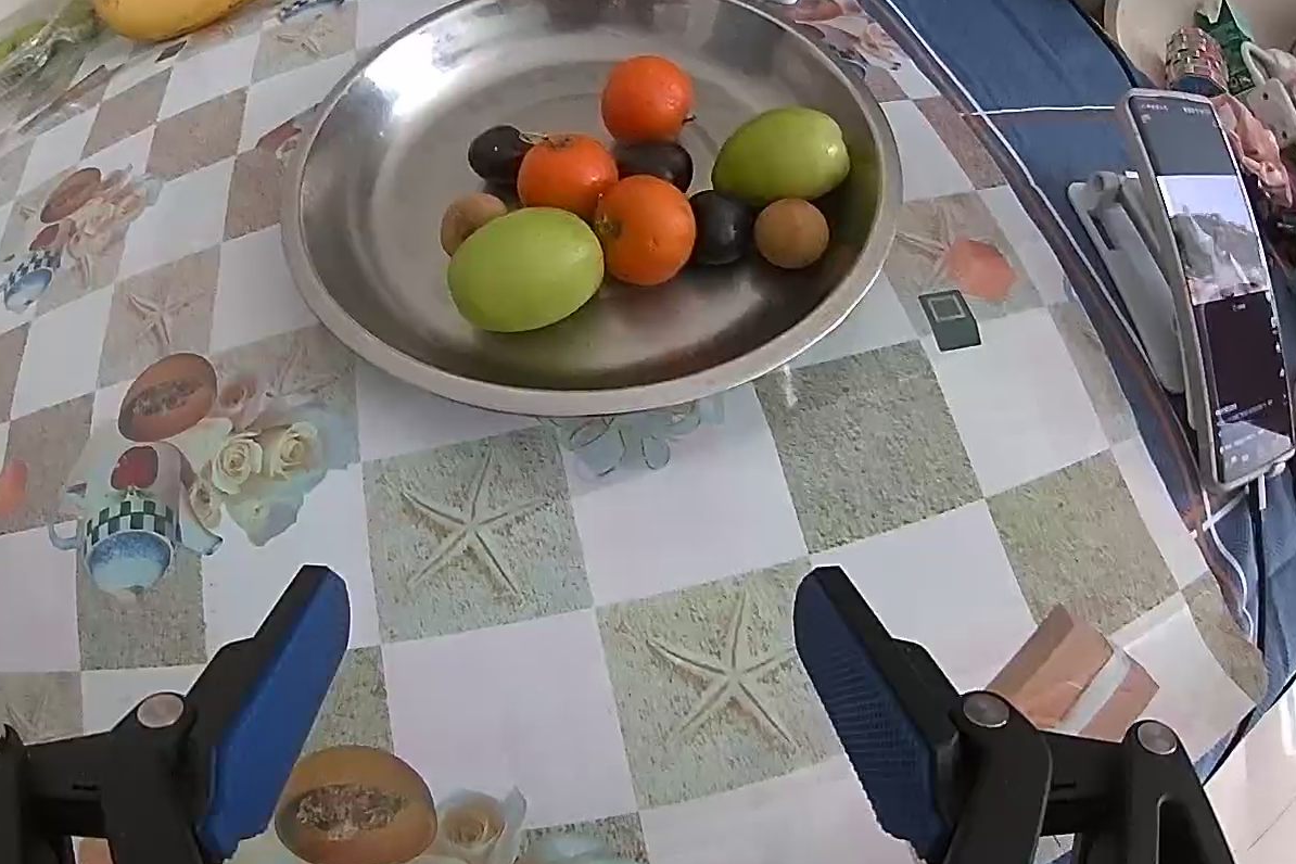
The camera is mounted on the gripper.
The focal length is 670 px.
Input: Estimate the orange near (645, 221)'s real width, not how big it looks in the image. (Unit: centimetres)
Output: About 3.2 cm, judging by the image.
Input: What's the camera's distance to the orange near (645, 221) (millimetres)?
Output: 211 mm or so.
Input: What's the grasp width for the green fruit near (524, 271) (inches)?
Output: 2.0 in, roughly.
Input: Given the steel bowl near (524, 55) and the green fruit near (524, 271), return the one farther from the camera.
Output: My answer is the steel bowl.
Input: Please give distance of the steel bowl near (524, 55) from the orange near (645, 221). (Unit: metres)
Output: Around 0.147 m.
